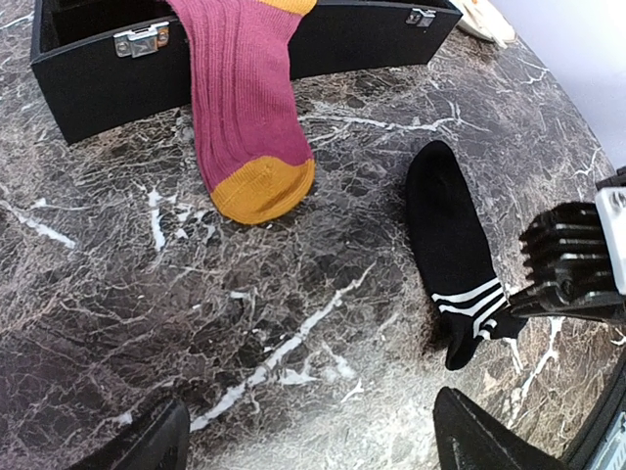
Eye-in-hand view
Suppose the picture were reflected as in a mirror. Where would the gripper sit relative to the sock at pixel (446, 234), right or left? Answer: Right.
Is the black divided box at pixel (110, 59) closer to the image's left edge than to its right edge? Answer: Yes.
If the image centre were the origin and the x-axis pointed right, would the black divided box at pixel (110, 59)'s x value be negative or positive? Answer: Negative.
